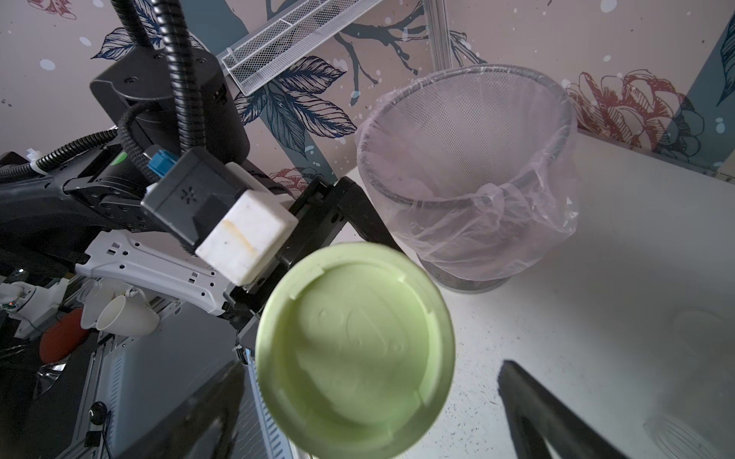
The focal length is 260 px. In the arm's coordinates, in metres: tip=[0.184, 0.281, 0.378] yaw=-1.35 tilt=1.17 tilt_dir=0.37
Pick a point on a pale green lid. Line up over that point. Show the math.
Pale green lid: pixel (356, 341)
Spot straight below the gripper: (379, 379)
Error right in the image ≈ -0.007 m
Error up in the image ≈ 0.013 m
Image right, in the arm's axes = (cos(yaw), sin(yaw)) = (cos(-1.35), sin(-1.35)) = (0.219, -0.976)
Image up, in the arm's axes = (-sin(yaw), cos(yaw)) = (0.976, 0.219)
Move = error right × image right + error up × image up = -0.007 × (0.219, -0.976) + 0.013 × (0.976, 0.219) = (0.011, 0.010) m
New position = tip + move = (0.184, 0.281) + (0.011, 0.010) = (0.195, 0.291) m
Length of the move = √(0.011² + 0.010²) = 0.015 m
Lined up already (within 0.02 m)? 0.015 < 0.02, so yes
